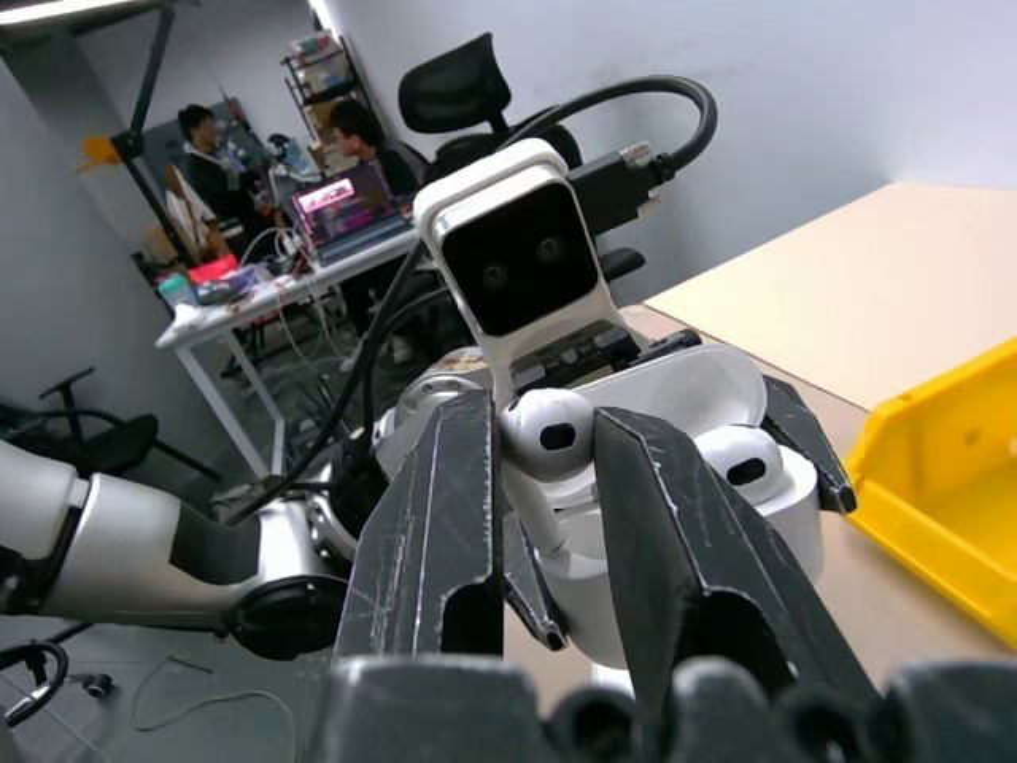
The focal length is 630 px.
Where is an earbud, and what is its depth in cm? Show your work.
Pixel: (742, 453)
Endpoints: (718, 428), (780, 490)
Size in pixels = sqrt((780 - 718)^2 + (490 - 428)^2) = 88 px
Actual size ≈ 1.7 cm
Depth = focal length * actual size / size in pixels = 630 * 1.7 / 88 = 12.2 cm
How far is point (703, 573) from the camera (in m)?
0.061
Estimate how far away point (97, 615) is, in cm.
27.7
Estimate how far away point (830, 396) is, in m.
0.492
